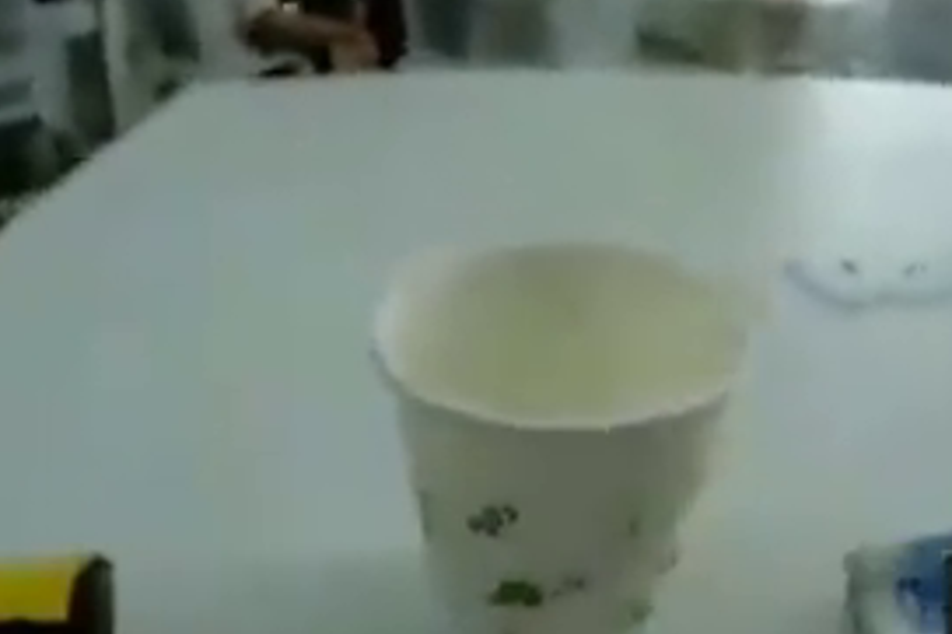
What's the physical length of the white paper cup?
It's about 8.3 cm long.
